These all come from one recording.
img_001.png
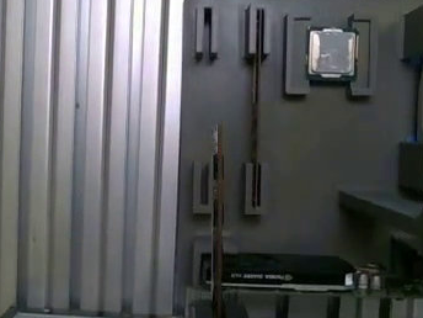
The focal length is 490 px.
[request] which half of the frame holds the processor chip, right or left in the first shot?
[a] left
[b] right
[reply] b
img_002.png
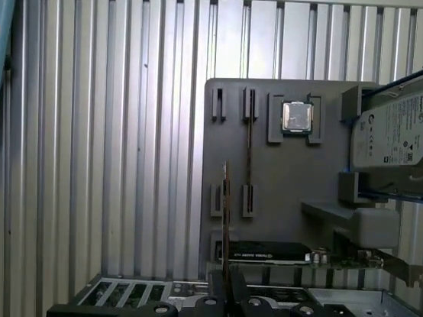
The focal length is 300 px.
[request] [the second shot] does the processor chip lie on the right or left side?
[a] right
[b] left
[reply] a
